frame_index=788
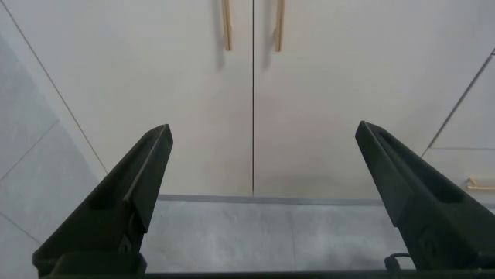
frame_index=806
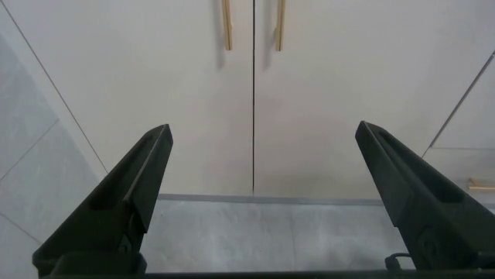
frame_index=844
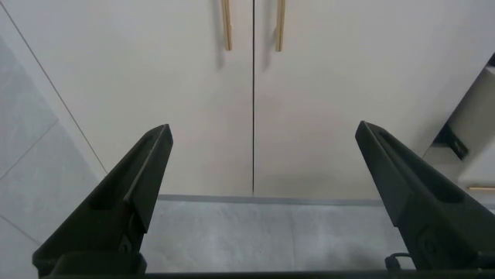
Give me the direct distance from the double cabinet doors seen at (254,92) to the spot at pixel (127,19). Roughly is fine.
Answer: About 9 inches, straight-line.
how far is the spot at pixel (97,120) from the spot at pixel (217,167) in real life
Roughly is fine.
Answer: Around 11 inches.
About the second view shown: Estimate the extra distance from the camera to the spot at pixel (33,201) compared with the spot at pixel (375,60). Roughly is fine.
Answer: Just about 4 inches.
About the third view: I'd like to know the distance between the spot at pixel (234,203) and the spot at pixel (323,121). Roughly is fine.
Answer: Somewhere around 16 inches.
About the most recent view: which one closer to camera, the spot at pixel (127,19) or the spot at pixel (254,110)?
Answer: The closer one is the spot at pixel (127,19).
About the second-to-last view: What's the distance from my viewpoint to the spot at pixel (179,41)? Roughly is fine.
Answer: The depth is 16 inches.
